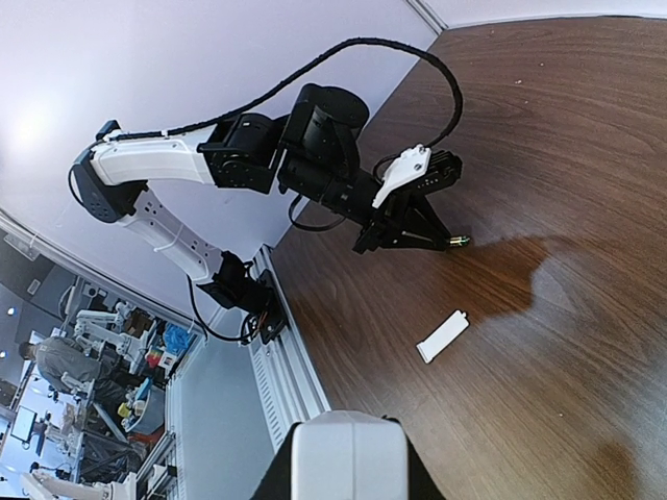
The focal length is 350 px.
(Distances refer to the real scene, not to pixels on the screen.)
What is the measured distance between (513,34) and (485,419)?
2.045 feet

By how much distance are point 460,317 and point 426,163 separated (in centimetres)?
16.3

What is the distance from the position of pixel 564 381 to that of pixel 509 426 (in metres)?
0.061

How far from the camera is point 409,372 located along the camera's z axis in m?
0.370

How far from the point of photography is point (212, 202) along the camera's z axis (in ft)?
2.587

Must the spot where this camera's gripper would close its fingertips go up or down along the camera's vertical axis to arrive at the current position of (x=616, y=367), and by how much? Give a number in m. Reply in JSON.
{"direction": "down", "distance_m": 0.040}

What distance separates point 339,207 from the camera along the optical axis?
1.239 ft

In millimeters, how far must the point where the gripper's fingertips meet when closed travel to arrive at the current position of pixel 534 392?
242

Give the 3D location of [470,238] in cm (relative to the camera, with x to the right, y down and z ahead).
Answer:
(15.5, -1.2, 39.7)

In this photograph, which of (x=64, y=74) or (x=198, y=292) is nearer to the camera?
(x=64, y=74)

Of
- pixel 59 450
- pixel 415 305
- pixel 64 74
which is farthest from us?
pixel 59 450

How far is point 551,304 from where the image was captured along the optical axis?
11.06 inches

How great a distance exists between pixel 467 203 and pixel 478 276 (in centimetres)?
10.9

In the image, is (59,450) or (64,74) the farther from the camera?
(59,450)

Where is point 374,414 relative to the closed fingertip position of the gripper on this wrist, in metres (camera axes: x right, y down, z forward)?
(0.040, 0.136, 0.282)

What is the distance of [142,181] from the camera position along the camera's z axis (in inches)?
18.28

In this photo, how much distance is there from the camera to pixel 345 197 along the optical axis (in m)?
0.368

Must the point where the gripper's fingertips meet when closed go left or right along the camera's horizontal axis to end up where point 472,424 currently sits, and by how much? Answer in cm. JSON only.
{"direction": "right", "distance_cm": 12.2}

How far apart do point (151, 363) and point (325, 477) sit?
112.7 centimetres

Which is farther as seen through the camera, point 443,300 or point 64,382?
point 64,382

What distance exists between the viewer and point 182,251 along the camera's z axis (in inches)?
21.20

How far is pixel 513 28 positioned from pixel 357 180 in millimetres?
486

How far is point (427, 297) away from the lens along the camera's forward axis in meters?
0.405

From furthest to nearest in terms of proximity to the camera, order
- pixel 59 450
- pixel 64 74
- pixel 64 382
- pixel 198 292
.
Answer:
pixel 64 382 → pixel 59 450 → pixel 198 292 → pixel 64 74

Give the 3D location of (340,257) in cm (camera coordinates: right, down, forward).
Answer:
(0.3, 1.7, 58.7)

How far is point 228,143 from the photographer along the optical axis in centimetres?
33.5

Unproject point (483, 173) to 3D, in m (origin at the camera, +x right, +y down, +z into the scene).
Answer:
(0.188, -0.097, 0.428)
